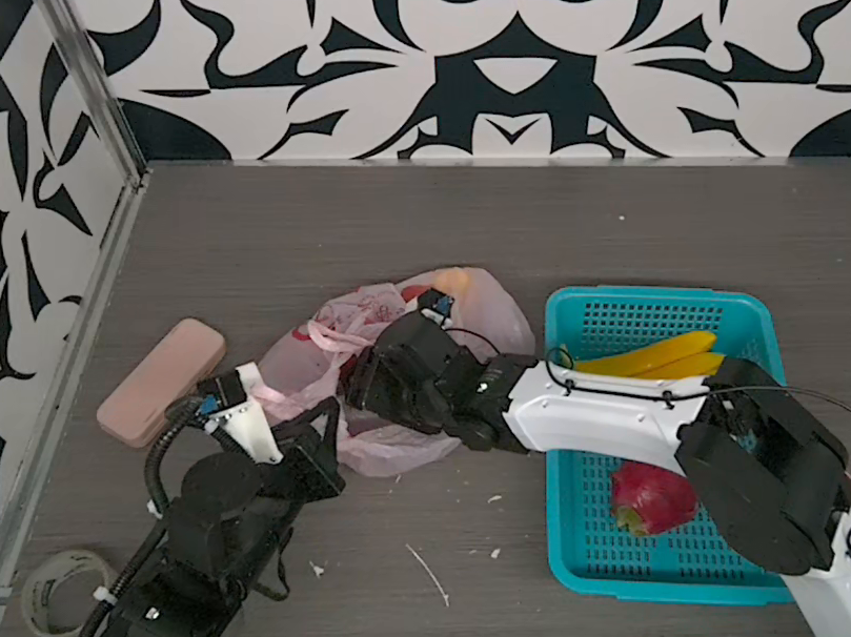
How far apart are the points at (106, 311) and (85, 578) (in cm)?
37.9
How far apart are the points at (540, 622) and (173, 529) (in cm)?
41.7
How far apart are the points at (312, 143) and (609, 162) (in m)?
0.476
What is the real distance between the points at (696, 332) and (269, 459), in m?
0.534
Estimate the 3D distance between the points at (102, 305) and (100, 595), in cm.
60.0
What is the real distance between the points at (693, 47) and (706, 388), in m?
0.716
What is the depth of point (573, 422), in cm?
63.1
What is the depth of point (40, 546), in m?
0.867
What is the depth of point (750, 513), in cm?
52.3
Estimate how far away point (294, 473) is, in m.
0.696
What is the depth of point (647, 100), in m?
1.212
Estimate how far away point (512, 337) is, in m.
0.948
